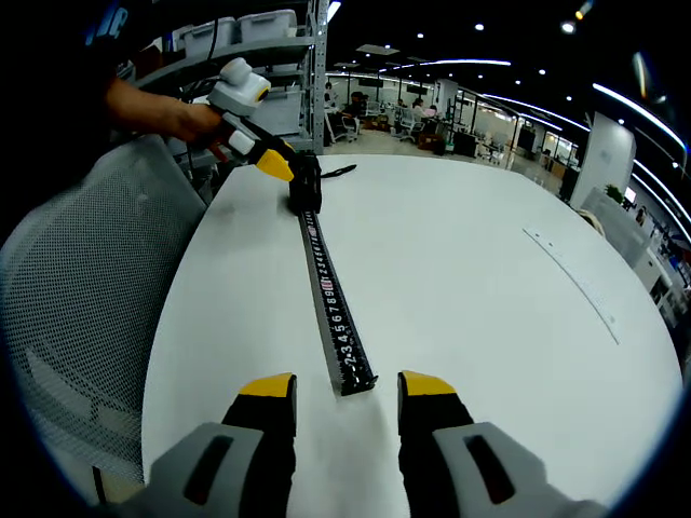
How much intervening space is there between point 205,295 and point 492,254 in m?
0.366

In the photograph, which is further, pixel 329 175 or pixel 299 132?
pixel 299 132

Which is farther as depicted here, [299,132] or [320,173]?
[299,132]

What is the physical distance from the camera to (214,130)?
0.224 m

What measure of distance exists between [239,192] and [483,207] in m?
0.492

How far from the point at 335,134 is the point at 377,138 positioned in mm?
1127

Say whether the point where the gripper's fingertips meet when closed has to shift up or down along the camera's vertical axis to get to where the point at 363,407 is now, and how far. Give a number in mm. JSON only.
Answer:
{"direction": "down", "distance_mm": 35}

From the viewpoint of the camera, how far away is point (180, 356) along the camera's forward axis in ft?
0.487

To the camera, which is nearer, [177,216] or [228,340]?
[228,340]

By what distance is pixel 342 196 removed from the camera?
1.245 feet

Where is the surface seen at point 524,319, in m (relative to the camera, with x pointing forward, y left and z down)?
(0.194, -0.193, 0.058)

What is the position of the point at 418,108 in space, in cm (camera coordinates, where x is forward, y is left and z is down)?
(404.9, -154.7, -356.4)

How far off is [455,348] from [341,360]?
0.099m

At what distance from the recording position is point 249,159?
24.3 centimetres

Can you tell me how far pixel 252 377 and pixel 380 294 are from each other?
5.45 inches

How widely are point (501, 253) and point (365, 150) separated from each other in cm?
384.2

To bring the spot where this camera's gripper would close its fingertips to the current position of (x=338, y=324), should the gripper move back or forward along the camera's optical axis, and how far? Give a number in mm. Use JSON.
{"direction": "forward", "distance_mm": 52}

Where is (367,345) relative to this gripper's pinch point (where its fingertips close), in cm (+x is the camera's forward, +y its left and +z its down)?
(5.1, -1.1, 0.1)

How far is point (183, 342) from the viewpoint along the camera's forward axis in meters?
0.159

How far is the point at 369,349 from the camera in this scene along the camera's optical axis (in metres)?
0.174

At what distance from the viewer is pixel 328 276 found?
222 mm

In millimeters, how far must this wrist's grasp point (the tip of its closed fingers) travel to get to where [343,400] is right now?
36

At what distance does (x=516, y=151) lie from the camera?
4.270m

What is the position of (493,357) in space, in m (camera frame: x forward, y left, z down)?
(0.164, -0.130, 0.081)

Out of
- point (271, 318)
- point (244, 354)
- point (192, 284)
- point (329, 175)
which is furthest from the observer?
point (329, 175)

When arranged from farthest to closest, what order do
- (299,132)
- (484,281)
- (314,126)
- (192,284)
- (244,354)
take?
(299,132) → (314,126) → (484,281) → (192,284) → (244,354)

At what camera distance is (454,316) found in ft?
0.655
